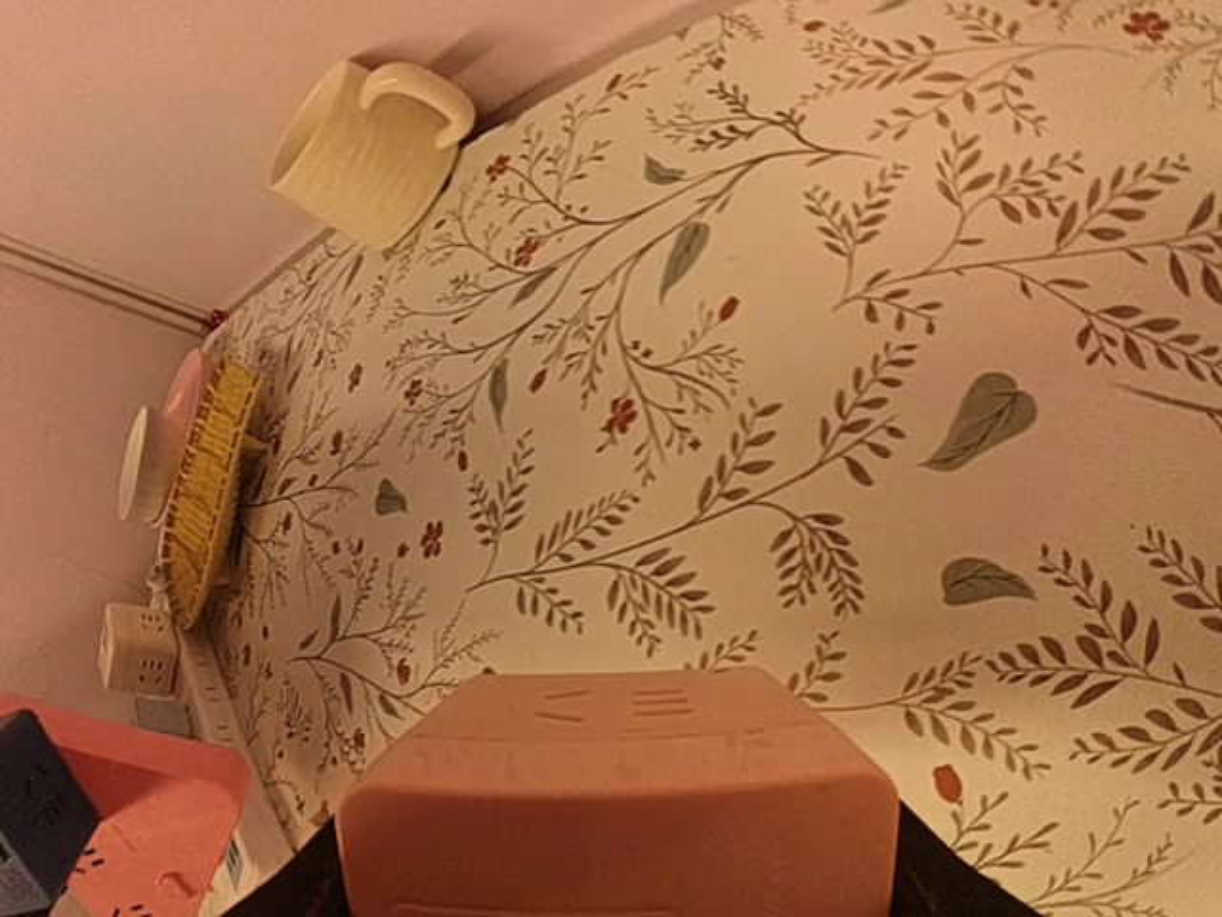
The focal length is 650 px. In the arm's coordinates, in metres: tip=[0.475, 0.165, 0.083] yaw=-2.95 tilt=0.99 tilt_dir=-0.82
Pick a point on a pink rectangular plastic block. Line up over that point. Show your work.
Pink rectangular plastic block: pixel (621, 784)
Where the gripper would land: (622, 788)
Error right in the picture ≈ 0.026 m
Error up in the picture ≈ 0.007 m
Picture right, in the arm's axes = (cos(yaw), sin(yaw)) = (cos(-2.95), sin(-2.95)) = (-0.982, -0.190)
Picture up, in the arm's axes = (-sin(yaw), cos(yaw)) = (0.190, -0.982)
Move = error right × picture right + error up × picture up = 0.026 × (-0.982, -0.190) + 0.007 × (0.190, -0.982) = (-0.024, -0.012) m
New position = tip + move = (0.475, 0.165) + (-0.024, -0.012) = (0.451, 0.153) m
Length of the move = √((-0.024)² + (-0.012)²) = 0.027 m
Lined up before the move (within 0.02 m)? 0.027 ≥ 0.02, so no
